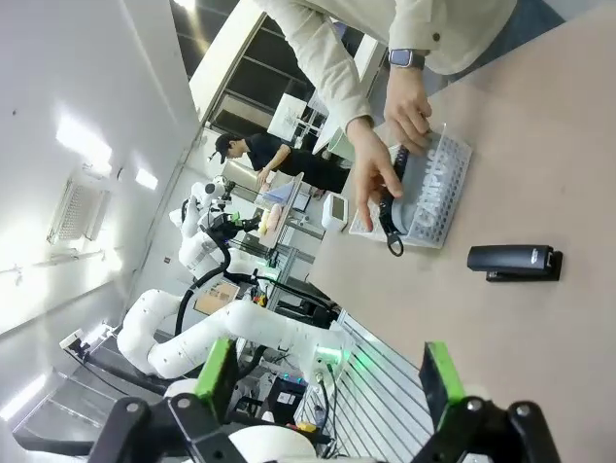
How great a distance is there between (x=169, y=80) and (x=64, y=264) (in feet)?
7.50

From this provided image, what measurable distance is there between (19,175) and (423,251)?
90.45 inches

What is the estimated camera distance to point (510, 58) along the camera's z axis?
1.741ft

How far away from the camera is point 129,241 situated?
179.97 inches

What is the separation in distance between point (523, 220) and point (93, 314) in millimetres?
4772

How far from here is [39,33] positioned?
4.177ft

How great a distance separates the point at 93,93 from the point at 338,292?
2.40 metres

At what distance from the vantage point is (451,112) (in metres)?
0.70

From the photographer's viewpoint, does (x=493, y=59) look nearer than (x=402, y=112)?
No

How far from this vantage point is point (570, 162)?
342 millimetres

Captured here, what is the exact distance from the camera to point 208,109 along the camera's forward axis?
578.4cm

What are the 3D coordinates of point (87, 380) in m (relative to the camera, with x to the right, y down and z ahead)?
(-2.441, 1.639, 3.134)

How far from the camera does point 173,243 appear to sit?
5.39 meters

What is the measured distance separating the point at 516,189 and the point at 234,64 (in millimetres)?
6202

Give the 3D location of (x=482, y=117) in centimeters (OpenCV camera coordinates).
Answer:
(32.0, -21.1, 57.3)

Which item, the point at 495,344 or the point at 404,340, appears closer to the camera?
the point at 495,344

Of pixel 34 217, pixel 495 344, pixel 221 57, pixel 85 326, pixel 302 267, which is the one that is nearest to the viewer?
pixel 495 344

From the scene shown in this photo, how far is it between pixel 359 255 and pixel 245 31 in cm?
581.3

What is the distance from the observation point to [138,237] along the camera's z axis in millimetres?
4888

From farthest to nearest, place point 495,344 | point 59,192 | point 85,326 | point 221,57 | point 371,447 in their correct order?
point 221,57, point 85,326, point 59,192, point 371,447, point 495,344

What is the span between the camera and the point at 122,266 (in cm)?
461.8

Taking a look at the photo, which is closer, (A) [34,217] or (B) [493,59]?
(B) [493,59]

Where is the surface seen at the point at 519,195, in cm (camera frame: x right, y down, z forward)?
(28.7, -5.1, 42.0)
